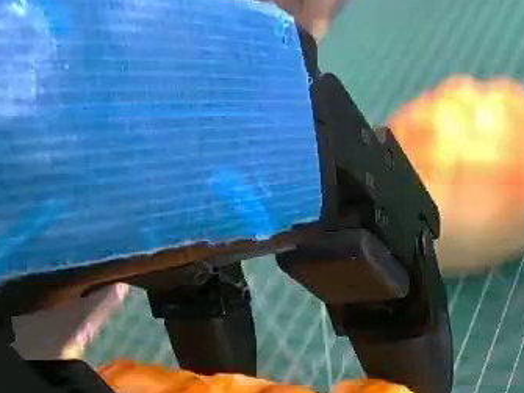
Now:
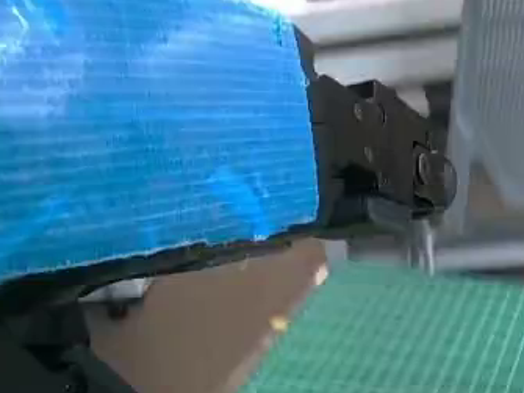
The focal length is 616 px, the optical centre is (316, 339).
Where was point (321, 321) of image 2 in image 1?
[368, 14]
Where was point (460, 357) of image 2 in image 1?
out of view
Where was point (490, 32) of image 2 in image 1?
out of view
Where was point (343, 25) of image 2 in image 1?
out of view
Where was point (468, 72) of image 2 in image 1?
out of view
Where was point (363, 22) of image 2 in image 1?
out of view
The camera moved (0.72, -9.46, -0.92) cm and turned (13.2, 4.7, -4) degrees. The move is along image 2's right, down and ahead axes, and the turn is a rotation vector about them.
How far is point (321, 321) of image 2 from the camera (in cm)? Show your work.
Match in image 1: (368, 14)
Lens distortion: small
Corrected for the turn = (368, 14) rotated by (-13.2, -4.7, 4) degrees = (331, 182)
Disparity in y = 182 - 321 = -139 px
Pixels from centre = 182 - 339 = -157 px
Depth = (focal length * move down - pixels from centre * move ahead) / disparity = (616 * (-9.46) - (-157) * (-0.92)) / (-139) = (-5827.36 - 144.44) / (-139) = -5971.8 / (-139) = 43.0 cm
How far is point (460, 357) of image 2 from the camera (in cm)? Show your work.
Match in image 1: out of view, so can't triangulate
Depth ≈ 37.6 cm
